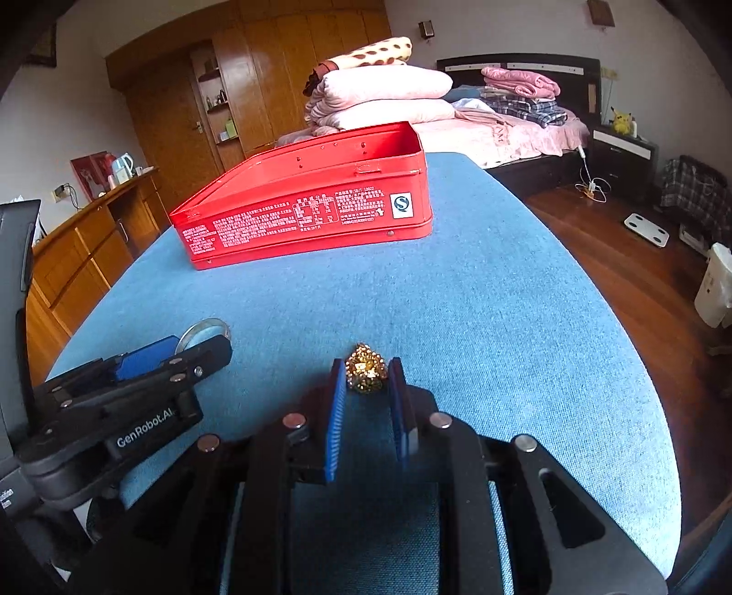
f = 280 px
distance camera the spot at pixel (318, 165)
about 39 centimetres

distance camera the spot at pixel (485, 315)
about 15 centimetres

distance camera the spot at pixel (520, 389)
about 11 centimetres

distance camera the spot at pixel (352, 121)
about 101 centimetres

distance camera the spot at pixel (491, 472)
about 6 centimetres

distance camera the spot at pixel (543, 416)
about 10 centimetres

